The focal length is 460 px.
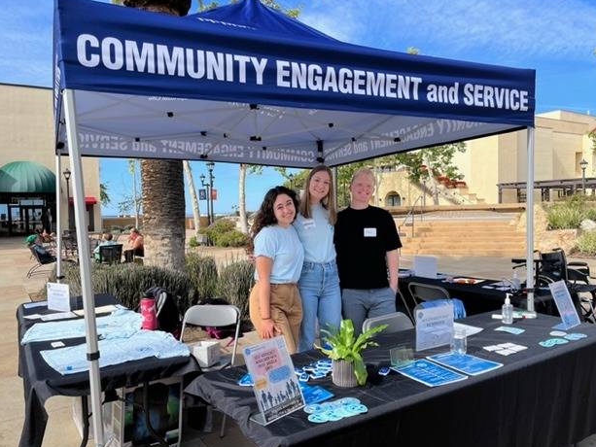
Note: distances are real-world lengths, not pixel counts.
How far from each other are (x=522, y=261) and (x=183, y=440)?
14.8 ft

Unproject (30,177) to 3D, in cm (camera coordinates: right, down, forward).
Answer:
(-1696, -293, 2904)

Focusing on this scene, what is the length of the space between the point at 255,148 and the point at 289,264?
10.7 ft

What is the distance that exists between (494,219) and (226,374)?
18606mm

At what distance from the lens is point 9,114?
29742mm

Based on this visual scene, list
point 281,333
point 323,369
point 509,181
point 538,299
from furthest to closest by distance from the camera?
point 509,181 > point 538,299 > point 281,333 > point 323,369

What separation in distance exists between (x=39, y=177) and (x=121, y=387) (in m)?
31.5

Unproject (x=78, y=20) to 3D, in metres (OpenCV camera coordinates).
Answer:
(-0.94, -0.87, 1.97)

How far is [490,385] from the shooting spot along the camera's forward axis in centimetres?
217

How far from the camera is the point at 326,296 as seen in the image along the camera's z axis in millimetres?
3150

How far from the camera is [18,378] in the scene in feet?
14.0

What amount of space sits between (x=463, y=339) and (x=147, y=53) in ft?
7.11

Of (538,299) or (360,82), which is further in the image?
(538,299)

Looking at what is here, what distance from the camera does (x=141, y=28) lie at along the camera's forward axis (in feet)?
6.83

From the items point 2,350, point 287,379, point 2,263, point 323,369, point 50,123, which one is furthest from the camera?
point 50,123

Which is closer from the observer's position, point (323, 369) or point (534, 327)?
point (323, 369)

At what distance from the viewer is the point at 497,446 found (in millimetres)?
2229

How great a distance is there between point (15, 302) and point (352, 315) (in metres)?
7.12

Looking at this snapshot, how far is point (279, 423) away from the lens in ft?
5.79

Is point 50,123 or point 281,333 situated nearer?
point 281,333

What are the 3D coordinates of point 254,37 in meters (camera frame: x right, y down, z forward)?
(-0.22, -0.94, 2.32)

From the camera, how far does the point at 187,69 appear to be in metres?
2.19

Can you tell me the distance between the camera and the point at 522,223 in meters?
16.8
